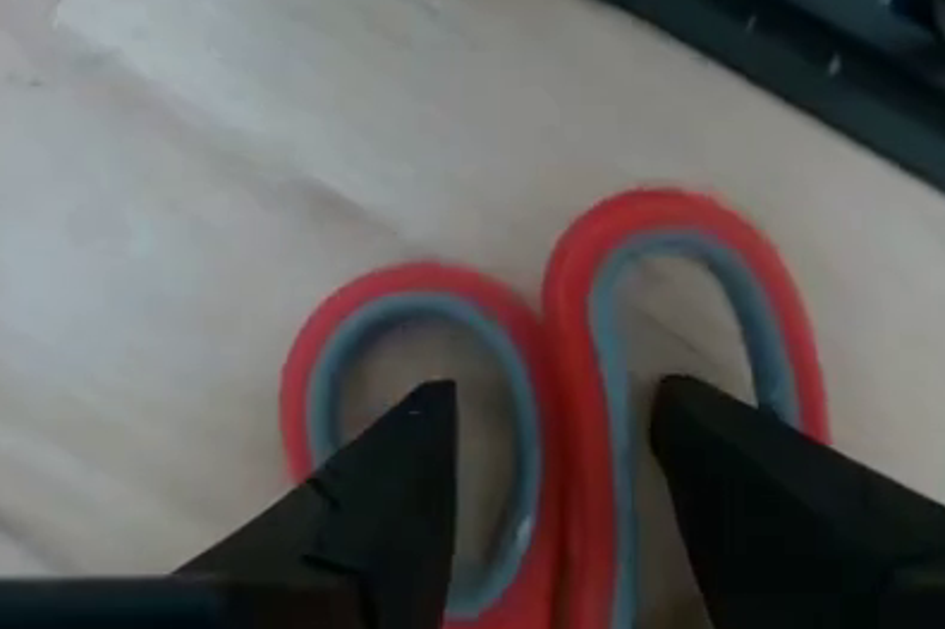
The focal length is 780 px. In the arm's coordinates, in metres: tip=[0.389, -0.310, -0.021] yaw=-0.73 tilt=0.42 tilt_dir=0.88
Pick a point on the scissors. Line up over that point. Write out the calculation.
Scissors: at (537, 391)
Where the gripper would land: (556, 402)
Gap right in the image ≈ -0.004 m
Gap up in the image ≈ 0.003 m
Image right, in the arm's axes = (cos(yaw), sin(yaw)) = (cos(-0.73), sin(-0.73)) = (0.745, -0.667)
Image up, in the arm's axes = (-sin(yaw), cos(yaw)) = (0.667, 0.745)
Move = gap right × image right + gap up × image up = -0.004 × (0.745, -0.667) + 0.003 × (0.667, 0.745) = (-0.001, 0.005) m
Goal = tip + move = (0.389, -0.310) + (-0.001, 0.005) = (0.388, -0.305) m
Distance to move = √((-0.001)² + 0.005²) = 0.005 m
Lined up before moving (within 0.02 m)? 0.005 < 0.02, so yes
